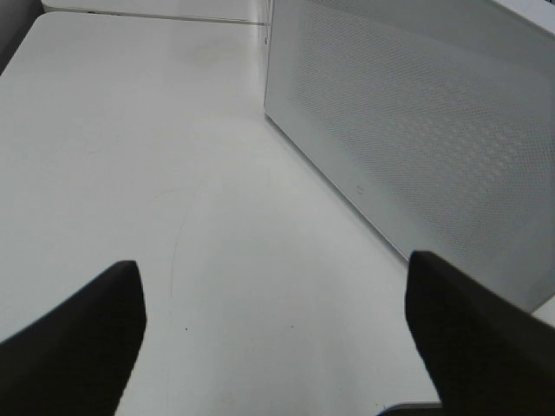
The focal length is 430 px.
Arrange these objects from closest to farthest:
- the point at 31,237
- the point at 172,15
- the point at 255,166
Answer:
1. the point at 31,237
2. the point at 255,166
3. the point at 172,15

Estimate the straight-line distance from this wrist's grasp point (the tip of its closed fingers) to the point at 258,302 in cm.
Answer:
26.5

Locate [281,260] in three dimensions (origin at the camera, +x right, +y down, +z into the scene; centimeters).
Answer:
(0.5, 6.8, 40.8)

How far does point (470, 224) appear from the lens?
321 millimetres

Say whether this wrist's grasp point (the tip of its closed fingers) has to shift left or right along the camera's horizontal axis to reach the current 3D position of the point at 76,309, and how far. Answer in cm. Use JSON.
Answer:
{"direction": "left", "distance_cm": 4.2}

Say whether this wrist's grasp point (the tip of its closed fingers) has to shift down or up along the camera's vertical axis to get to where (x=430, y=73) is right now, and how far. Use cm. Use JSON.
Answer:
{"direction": "up", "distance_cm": 11.3}

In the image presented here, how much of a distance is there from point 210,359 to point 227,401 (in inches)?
1.36

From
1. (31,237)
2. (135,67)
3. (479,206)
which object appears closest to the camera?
(479,206)

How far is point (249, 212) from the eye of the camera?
44.3 cm

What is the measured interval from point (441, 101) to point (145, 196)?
11.74 inches

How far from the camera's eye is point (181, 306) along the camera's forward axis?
36.8cm

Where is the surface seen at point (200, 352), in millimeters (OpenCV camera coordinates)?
(-60, 131, 344)

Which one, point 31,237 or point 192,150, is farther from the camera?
point 192,150

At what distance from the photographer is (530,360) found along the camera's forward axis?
0.227ft

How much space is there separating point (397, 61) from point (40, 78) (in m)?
0.47

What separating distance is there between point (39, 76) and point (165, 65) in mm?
161

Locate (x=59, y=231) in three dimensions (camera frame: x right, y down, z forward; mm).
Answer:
(-205, 40, 408)

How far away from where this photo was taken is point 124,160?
1.566ft

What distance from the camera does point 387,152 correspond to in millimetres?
370

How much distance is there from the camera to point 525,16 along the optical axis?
24.1cm

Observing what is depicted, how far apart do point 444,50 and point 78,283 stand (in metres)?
0.34

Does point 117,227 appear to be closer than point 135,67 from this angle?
Yes

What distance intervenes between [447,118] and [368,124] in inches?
3.23

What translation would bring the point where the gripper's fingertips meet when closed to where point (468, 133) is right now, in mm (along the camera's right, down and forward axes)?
(132, -70, 173)

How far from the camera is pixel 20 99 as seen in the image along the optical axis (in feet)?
1.75

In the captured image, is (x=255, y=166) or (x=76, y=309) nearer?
(x=76, y=309)

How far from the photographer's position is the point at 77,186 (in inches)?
17.61
